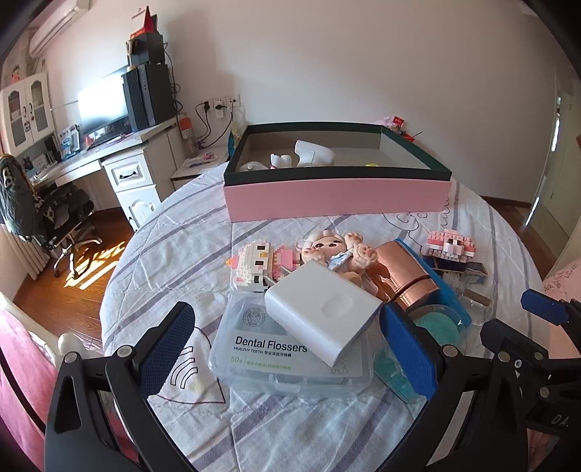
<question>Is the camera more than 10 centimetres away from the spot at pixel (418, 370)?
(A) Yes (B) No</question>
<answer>B</answer>
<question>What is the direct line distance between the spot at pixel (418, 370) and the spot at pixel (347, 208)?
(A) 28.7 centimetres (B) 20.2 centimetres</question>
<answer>B</answer>
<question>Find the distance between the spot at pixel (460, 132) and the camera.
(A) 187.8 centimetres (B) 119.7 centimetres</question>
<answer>B</answer>
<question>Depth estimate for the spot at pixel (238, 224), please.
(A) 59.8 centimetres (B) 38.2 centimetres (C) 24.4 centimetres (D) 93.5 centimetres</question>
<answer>C</answer>
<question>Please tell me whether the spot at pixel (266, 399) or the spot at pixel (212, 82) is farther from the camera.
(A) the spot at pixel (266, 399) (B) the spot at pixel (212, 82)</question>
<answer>B</answer>
